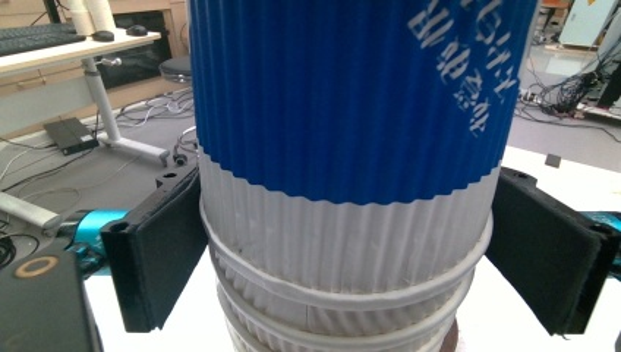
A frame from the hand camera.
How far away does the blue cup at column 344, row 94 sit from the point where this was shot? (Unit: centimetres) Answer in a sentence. The blue cup at column 344, row 94 is at a depth of 4.1 cm.
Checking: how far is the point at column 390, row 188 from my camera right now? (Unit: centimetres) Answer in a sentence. The estimated depth of the point at column 390, row 188 from the camera is 4.7 cm.
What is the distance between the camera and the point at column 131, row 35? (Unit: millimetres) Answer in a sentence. The point at column 131, row 35 lies at roughly 1366 mm from the camera.
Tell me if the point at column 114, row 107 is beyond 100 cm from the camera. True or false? true
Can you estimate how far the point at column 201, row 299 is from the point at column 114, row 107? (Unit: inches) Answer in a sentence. Going straight from the point at column 114, row 107 to the point at column 201, row 299 covers 98.8 in.
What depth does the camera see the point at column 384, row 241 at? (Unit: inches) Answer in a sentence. The distance from the camera to the point at column 384, row 241 is 2.0 in.
